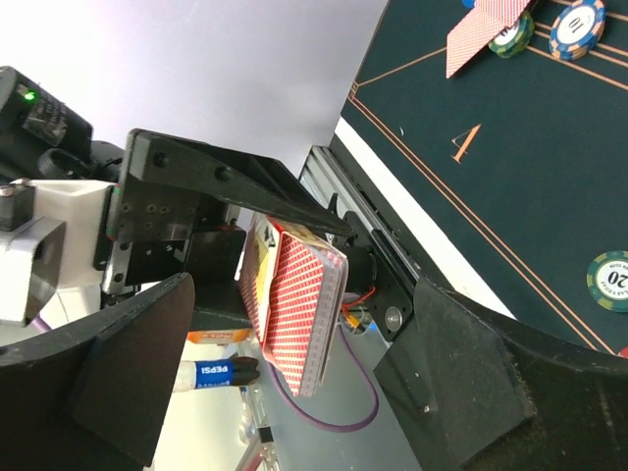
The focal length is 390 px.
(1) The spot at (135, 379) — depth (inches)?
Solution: Approximately 3.9 inches.
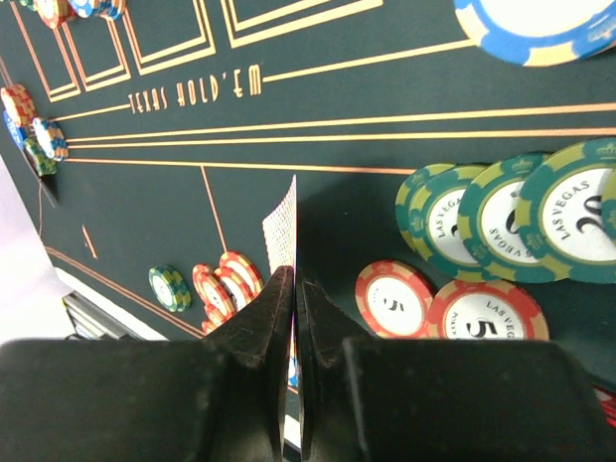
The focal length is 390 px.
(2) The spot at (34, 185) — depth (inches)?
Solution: Approximately 20.9 inches.
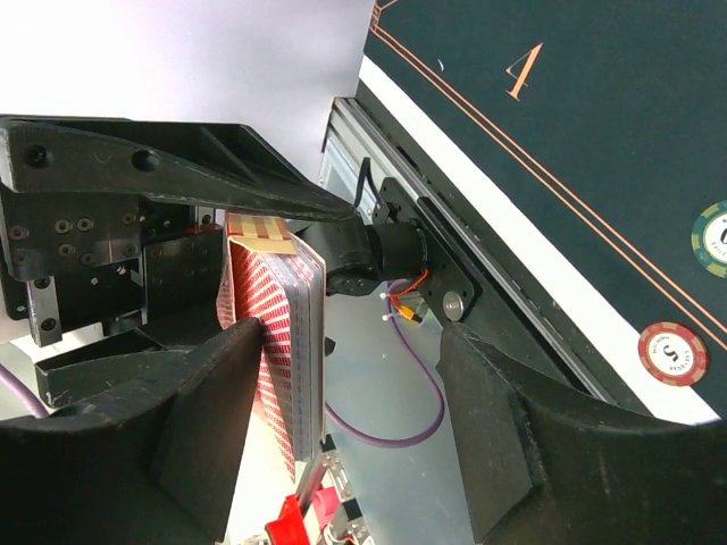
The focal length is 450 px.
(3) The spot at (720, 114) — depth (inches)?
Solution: Approximately 9.5 inches.
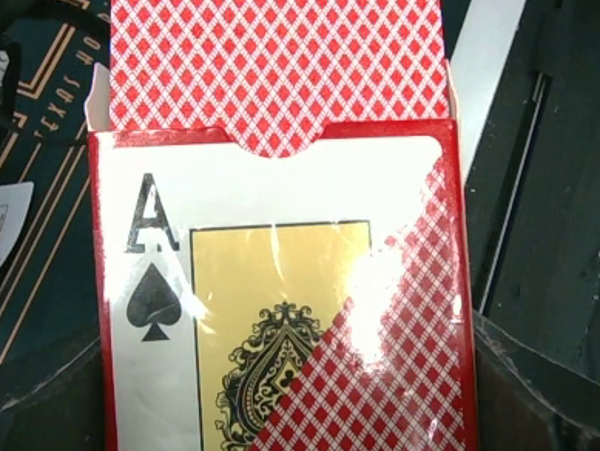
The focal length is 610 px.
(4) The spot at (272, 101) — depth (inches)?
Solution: Approximately 4.2 inches.
